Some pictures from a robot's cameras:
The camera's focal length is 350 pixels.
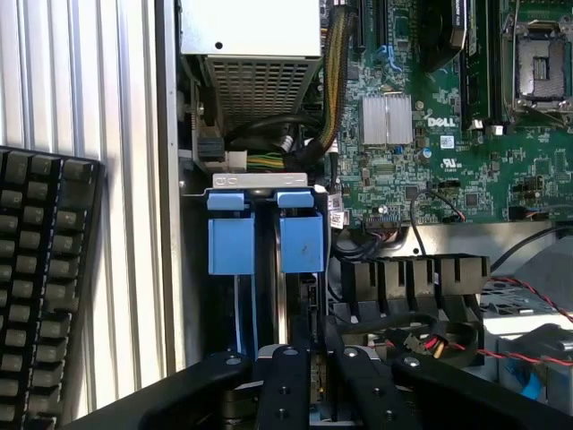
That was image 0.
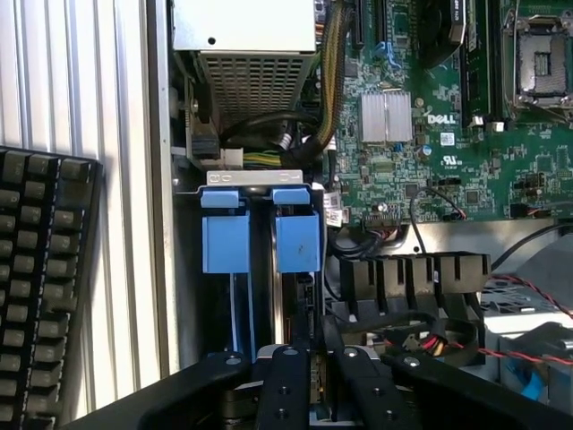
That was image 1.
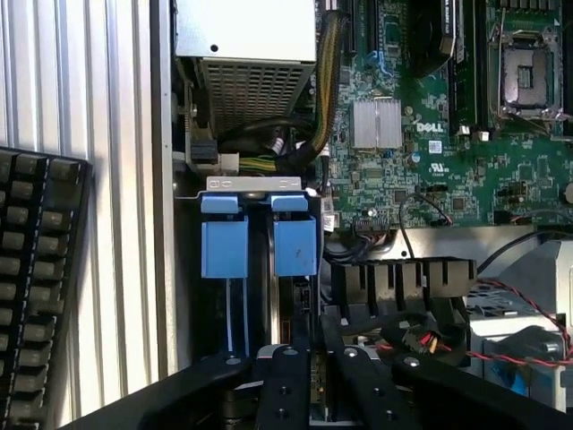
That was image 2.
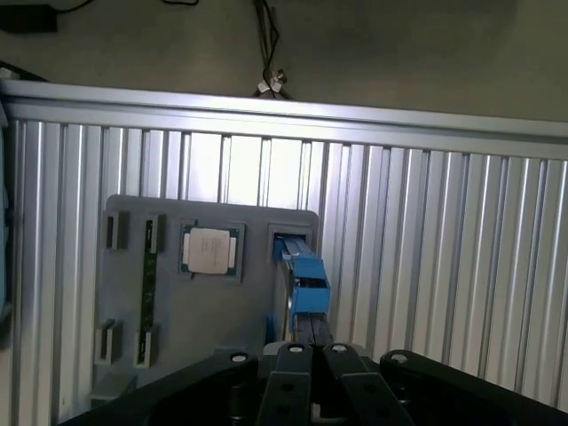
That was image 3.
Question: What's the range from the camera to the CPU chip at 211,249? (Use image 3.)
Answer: About 0.324 meters from the camera.

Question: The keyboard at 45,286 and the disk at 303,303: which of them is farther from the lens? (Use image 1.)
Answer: The keyboard is further.

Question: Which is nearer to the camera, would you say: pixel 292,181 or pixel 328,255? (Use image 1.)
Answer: That would be pixel 292,181.

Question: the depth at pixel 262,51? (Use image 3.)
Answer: I'd say 1.126 meters.

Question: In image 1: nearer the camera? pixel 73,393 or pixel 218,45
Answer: It looks like pixel 218,45 is nearer.

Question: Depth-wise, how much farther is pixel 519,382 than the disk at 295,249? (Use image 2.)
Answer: Close to 0.037 meters.

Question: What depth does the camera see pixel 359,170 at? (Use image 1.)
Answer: 0.311 meters.

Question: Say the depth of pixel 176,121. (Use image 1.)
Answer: Looks like 0.171 meters.

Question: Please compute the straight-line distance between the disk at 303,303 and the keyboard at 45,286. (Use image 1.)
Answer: Around 0.222 meters.

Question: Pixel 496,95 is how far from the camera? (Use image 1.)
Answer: It's 0.316 meters away.

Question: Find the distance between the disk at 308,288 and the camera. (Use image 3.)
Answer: 0.168 meters or so.

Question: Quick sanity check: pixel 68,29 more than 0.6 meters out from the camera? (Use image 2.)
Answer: no

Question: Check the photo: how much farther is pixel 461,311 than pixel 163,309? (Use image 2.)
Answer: by 0.100 meters

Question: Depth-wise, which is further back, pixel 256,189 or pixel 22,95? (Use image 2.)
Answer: Pixel 22,95 is deeper.

